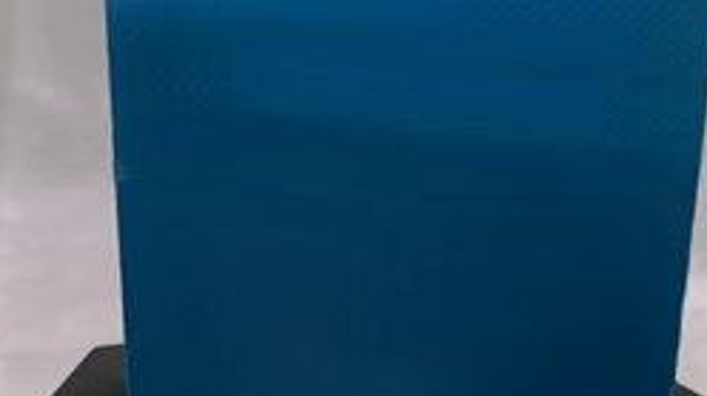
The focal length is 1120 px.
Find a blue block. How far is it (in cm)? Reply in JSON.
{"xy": [411, 112], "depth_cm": 7.4}
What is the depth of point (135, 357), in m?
0.08
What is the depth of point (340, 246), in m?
0.08
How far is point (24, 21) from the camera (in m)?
0.19
